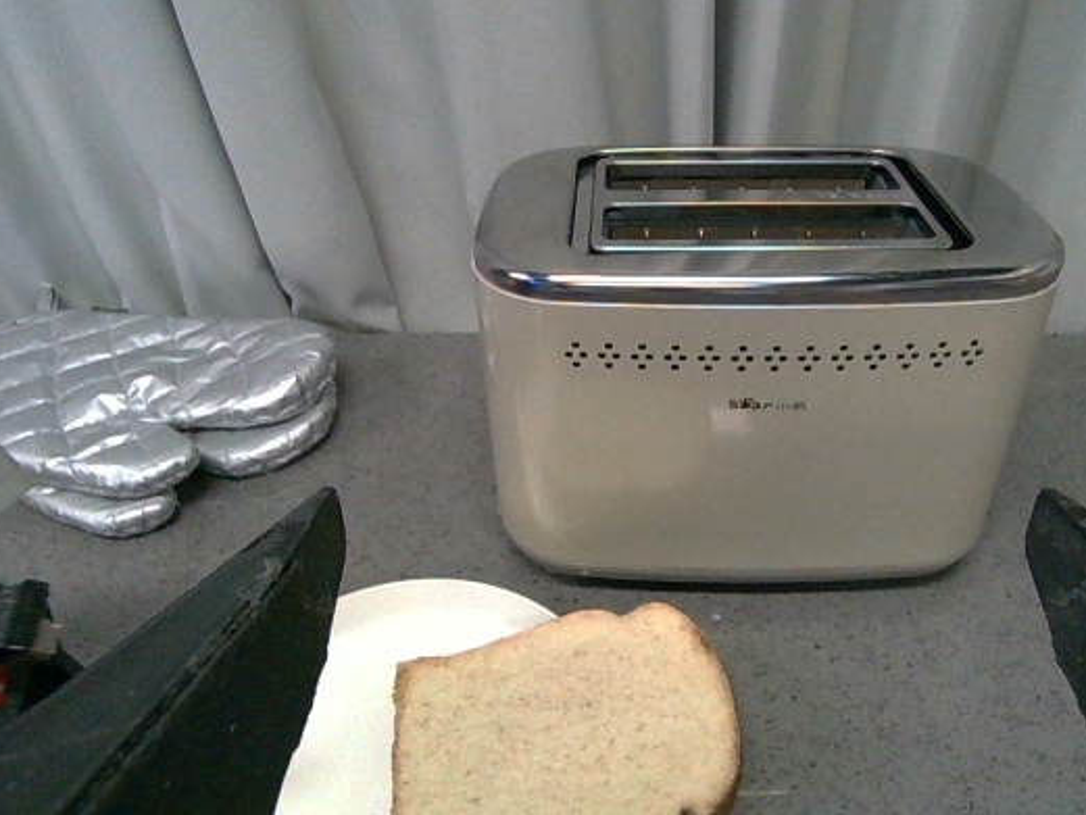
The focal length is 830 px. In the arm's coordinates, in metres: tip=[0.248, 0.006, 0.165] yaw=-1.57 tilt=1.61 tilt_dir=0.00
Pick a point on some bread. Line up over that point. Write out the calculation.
Bread: pixel (597, 711)
Where the gripper would land: below the picture
Error right in the picture ~ -0.017 m
Error up in the picture ~ 0.141 m
Picture right, in the arm's axes = (cos(yaw), sin(yaw)) = (cos(-1.57), sin(-1.57)) = (0.001, -1.000)
Picture up, in the arm's axes = (-sin(yaw), cos(yaw)) = (1.000, 0.001)
Move = error right * picture right + error up * picture up = -0.017 * (0.001, -1.000) + 0.141 * (1.000, 0.001) = (0.141, 0.017) m
New position = tip + move = (0.248, 0.006) + (0.141, 0.017) = (0.389, 0.023) m
Distance to move = sqrt(0.141**2 + 0.017**2) = 0.142 m
Lined up already (within 0.02 m)? 0.142 >= 0.02, so no
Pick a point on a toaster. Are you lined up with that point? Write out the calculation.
Toaster: pixel (759, 355)
Where the gripper would land: below the picture
Error right in the picture ~ 0.052 m
Error up in the picture ~ 0.212 m
Picture right, in the arm's axes = (cos(yaw), sin(yaw)) = (cos(-1.57), sin(-1.57)) = (0.001, -1.000)
Picture up, in the arm's axes = (-sin(yaw), cos(yaw)) = (1.000, 0.001)
Move = error right * picture right + error up * picture up = 0.052 * (0.001, -1.000) + 0.212 * (1.000, 0.001) = (0.212, -0.052) m
New position = tip + move = (0.248, 0.006) + (0.212, -0.052) = (0.460, -0.046) m
Distance to move = sqrt(0.212**2 + (-0.052)**2) = 0.218 m
Lined up (within 0.02 m)? 0.218 >= 0.02, so no
